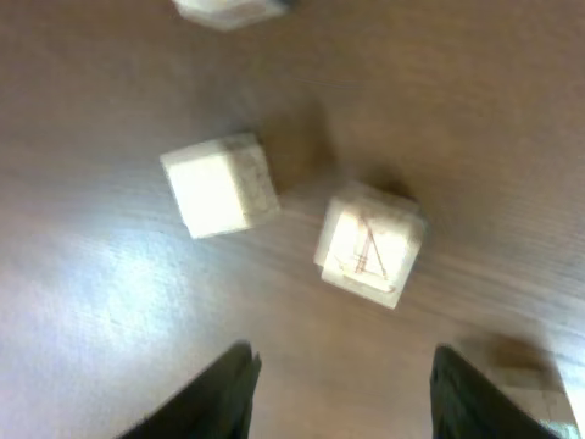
For the plain cream cube, the width is 3.9 centimetres.
The red line drawing at column 372, row 244 and the plain cream cube at column 218, row 184 are 6.4 centimetres apart.
The range from the camera to the brown wood-grain counter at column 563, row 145 is 14.4 centimetres.
